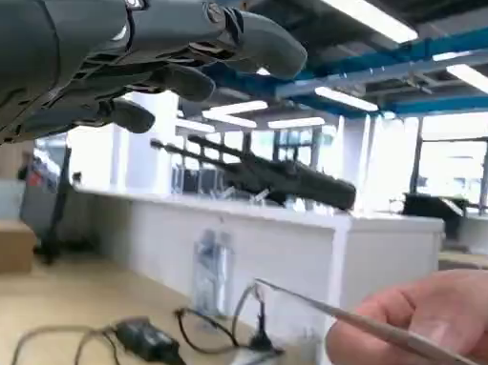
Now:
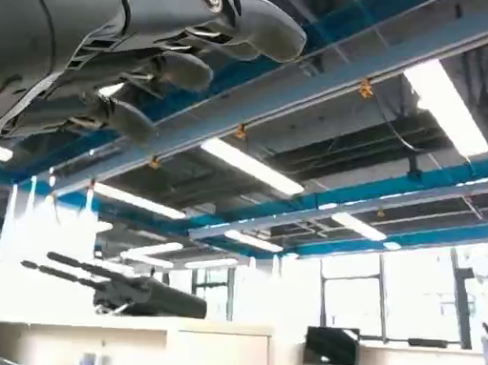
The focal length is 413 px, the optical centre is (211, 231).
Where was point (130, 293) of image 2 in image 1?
[271, 177]
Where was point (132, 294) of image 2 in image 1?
[274, 178]
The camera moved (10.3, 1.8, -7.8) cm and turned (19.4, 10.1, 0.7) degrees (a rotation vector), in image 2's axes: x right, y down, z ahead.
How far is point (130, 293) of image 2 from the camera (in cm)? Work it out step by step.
In image 1: (271, 177)
Lens distortion: small
With the camera's turn undone = (271, 177) rotated by (-19.4, -10.1, -0.7) degrees = (198, 318)
Shift in x = 198 - 130 = 68 px
Pixels from centre = 198 - 211 = -13 px
Depth = (focal length × move right - pixels from centre × move ahead) / shift = (413 × 10.3 - (-13) × (-7.8)) / 68 = (4253.9 - 101.4) / 68 = 4152.5 / 68 = 61.1 cm
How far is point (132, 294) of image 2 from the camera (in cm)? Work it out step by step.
In image 1: (274, 178)
Lens distortion: small
With the camera's turn undone = (274, 178) rotated by (-19.4, -10.1, -0.7) degrees = (201, 319)
Shift in x = 201 - 132 = 69 px
Pixels from centre = 201 - 211 = -10 px
Depth = (focal length × move right - pixels from centre × move ahead) / shift = (413 × 10.3 - (-10) × (-7.8)) / 69 = (4253.9 - 78) / 69 = 4175.9 / 69 = 60.5 cm
